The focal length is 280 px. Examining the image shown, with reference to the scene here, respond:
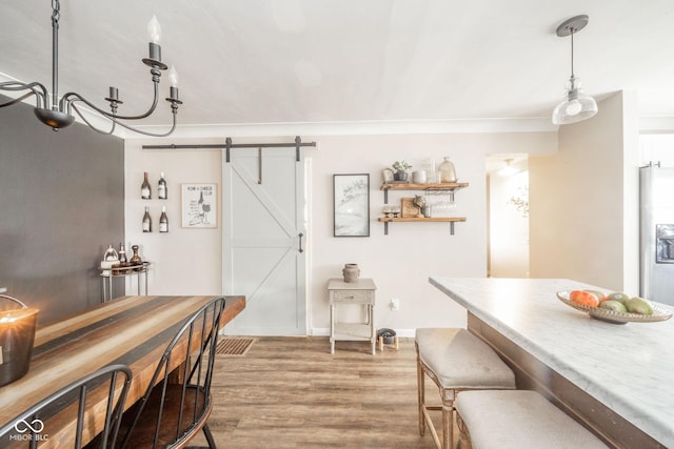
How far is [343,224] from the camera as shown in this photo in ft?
10.7

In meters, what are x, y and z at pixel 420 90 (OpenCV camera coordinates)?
(0.73, -1.17, 2.45)

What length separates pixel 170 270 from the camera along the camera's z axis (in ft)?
11.1

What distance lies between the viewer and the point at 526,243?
541 cm

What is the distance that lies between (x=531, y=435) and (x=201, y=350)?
1.30 meters

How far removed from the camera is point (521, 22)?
160 centimetres

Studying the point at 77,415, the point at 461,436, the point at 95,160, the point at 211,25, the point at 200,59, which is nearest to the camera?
the point at 77,415

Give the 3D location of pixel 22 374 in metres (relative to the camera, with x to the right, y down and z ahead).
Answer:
(-1.01, 0.48, 0.90)

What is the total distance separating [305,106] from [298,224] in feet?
4.18

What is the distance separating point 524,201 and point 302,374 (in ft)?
16.8

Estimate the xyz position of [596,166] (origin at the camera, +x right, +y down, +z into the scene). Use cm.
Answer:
(249, -56, 269)

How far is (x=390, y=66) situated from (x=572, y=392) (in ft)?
6.95

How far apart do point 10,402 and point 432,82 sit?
9.23 ft

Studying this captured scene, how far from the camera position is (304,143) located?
3236 millimetres

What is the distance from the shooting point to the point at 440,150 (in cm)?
322

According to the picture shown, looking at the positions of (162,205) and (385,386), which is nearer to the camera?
(385,386)

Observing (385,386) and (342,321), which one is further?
(342,321)

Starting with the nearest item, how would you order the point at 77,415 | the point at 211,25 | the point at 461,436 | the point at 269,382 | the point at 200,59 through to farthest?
1. the point at 77,415
2. the point at 461,436
3. the point at 211,25
4. the point at 200,59
5. the point at 269,382

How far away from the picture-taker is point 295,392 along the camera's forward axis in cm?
217

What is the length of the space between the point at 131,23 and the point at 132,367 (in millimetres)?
1803

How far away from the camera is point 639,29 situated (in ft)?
5.46

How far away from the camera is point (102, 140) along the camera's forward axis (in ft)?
10.1

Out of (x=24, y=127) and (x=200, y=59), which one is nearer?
(x=200, y=59)
